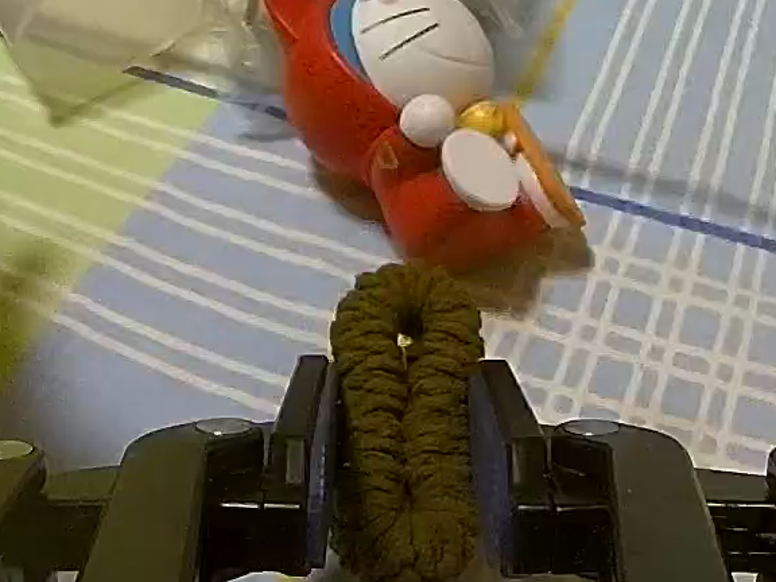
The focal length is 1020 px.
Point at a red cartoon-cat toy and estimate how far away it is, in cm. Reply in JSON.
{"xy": [384, 65], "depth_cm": 19.9}
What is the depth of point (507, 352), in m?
0.194
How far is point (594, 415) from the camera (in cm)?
18.3
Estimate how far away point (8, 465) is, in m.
0.087
